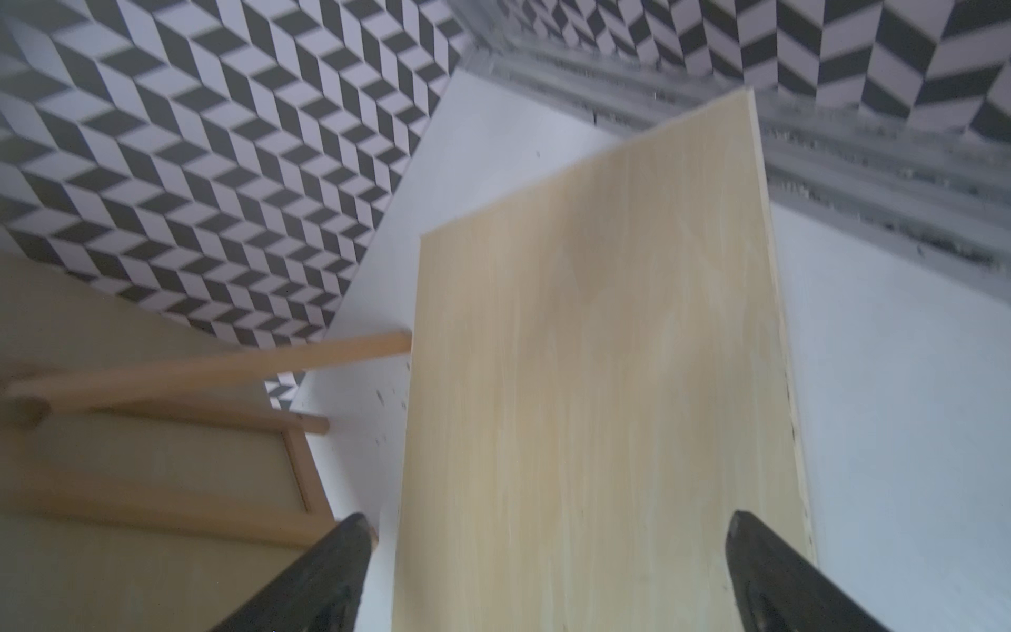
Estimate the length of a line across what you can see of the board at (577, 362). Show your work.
Actual span ≈ 27.4 cm
Opposite edges: (412, 365), (786, 359)
Span in the image = √((786 - 412)² + (365 - 359)²) = 374 px
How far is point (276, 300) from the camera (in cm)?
44.5
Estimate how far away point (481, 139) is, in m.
0.340
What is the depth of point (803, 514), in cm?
15.5
